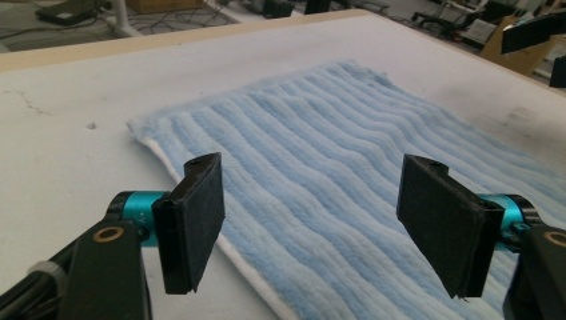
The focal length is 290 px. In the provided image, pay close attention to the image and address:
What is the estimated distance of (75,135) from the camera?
178 mm

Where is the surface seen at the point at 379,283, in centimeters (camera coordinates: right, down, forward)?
(4.8, 6.1, 14.3)

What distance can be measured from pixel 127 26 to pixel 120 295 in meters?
1.97

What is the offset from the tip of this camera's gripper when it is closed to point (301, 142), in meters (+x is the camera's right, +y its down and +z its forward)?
(0.004, -0.021, 0.102)

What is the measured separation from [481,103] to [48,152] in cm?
40.7

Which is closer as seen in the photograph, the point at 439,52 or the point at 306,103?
the point at 306,103

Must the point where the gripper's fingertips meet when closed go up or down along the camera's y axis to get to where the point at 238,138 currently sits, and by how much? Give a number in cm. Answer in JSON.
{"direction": "up", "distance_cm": 2.3}

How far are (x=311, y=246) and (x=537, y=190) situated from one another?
0.669ft

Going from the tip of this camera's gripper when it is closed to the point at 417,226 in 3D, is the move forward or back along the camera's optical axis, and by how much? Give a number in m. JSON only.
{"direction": "back", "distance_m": 0.022}

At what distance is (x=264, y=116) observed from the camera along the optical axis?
231 millimetres

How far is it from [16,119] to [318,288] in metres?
0.21

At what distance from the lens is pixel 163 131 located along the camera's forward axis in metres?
0.20

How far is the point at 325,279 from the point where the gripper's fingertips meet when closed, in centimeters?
5.8

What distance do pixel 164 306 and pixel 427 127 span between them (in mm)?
254

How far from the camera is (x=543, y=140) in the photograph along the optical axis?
0.29 m

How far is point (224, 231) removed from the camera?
0.15m

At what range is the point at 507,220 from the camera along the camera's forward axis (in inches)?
2.79

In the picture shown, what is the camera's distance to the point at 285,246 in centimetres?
14.9

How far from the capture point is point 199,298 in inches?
4.85

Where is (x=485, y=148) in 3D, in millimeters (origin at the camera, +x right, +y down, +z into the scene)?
(184, -10, 261)

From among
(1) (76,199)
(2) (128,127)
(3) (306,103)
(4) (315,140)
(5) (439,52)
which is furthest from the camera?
(5) (439,52)

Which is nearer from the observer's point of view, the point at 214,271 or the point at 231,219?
the point at 214,271

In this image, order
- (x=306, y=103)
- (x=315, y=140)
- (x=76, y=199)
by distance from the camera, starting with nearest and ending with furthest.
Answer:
(x=76, y=199), (x=315, y=140), (x=306, y=103)

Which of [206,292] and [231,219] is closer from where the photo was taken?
[206,292]

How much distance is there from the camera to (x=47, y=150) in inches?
6.54

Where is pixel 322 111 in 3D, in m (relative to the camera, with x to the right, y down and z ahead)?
(0.034, -0.043, 0.254)

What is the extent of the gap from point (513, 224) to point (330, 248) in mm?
94
